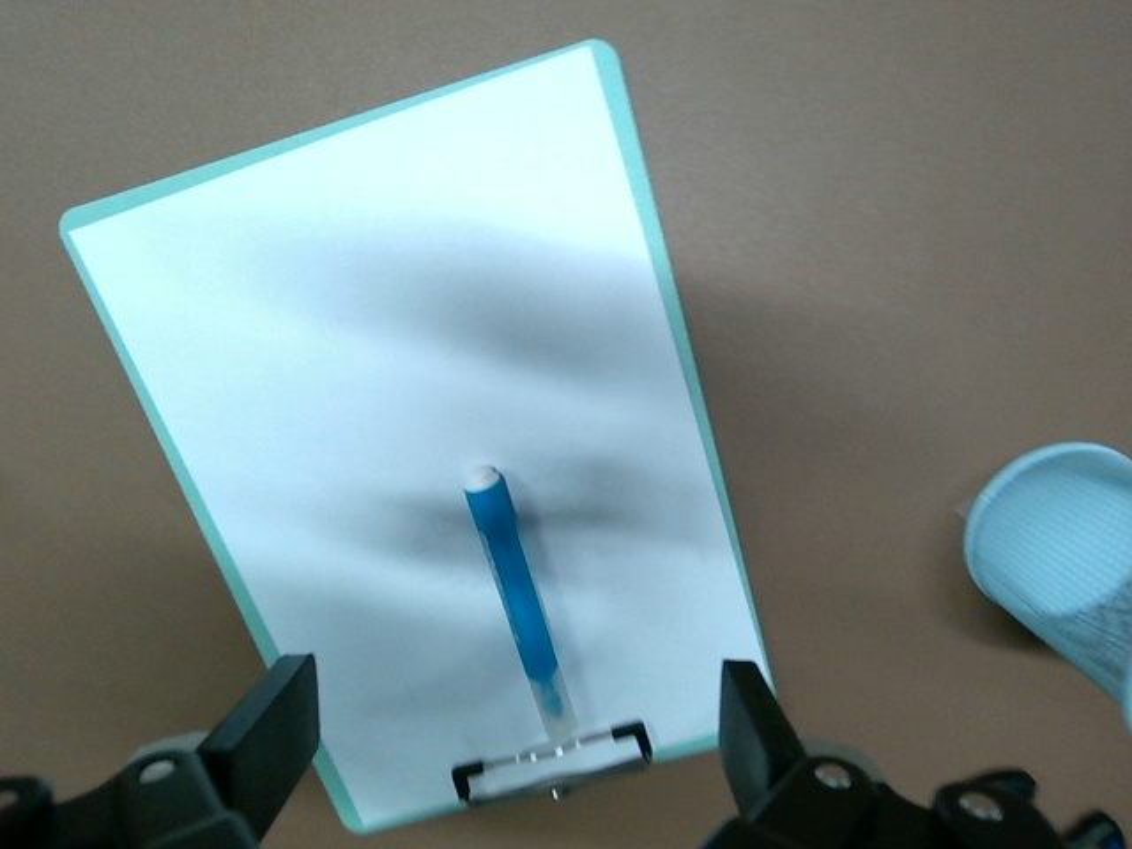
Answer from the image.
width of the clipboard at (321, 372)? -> 8.7 in.
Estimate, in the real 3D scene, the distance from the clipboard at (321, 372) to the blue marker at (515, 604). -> 5.0 in.
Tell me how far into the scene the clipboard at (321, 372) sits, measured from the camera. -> 10.9 in.
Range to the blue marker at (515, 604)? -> 11.6 in.
